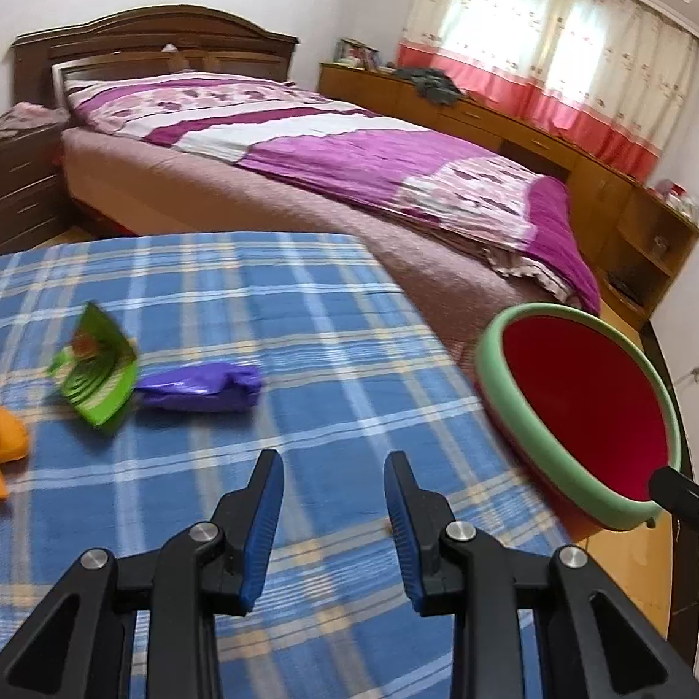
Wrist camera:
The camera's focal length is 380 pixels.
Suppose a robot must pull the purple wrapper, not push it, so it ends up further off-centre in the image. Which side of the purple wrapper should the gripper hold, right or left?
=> left
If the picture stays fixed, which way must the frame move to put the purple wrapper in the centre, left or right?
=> left
